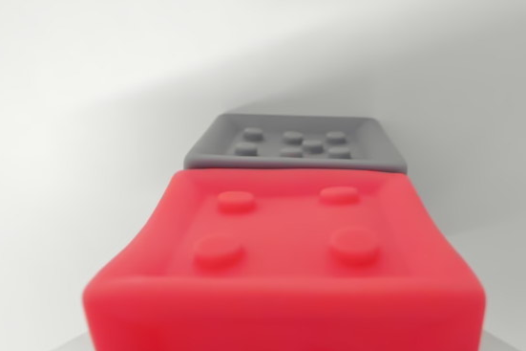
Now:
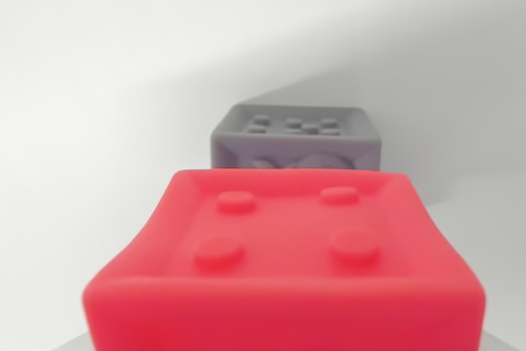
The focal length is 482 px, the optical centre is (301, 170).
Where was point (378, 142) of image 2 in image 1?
[401, 165]
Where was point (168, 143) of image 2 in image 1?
[141, 162]
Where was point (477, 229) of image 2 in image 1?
[511, 260]
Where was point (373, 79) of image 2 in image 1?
[388, 84]
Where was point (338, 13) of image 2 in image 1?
[345, 4]
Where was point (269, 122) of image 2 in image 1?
[262, 137]
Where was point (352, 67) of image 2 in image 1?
[363, 69]
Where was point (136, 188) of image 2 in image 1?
[103, 216]
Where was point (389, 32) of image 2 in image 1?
[408, 27]
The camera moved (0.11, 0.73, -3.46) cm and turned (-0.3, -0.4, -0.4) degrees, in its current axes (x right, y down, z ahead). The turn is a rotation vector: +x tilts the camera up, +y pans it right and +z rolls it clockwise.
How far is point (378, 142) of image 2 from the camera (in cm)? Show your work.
Same point in image 1: (401, 165)
Lens distortion: small
Corrected for the turn = (401, 165) rotated by (0.3, 0.4, 0.4) degrees = (405, 163)
Shift in x = 405 - 378 = 27 px
Pixels from centre = 405 - 301 = 104 px
Depth = (focal length × move right - pixels from centre × move ahead) / shift = (482 × 0.11 - 104 × (-3.46)) / 27 = (53.02 - (-359.84)) / 27 = 412.86 / 27 = 15.3 cm
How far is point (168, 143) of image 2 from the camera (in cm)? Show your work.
Same point in image 1: (141, 162)
Lens distortion: small
Corrected for the turn = (141, 162) rotated by (0.3, 0.4, 0.4) degrees = (145, 158)
Shift in x = 145 - 168 = -23 px
Pixels from centre = 145 - 301 = -156 px
Depth = (focal length × move right - pixels from centre × move ahead) / shift = (482 × 0.11 - (-156) × (-3.46)) / (-23) = (53.02 - 539.76) / (-23) = -486.74 / (-23) = 21.2 cm
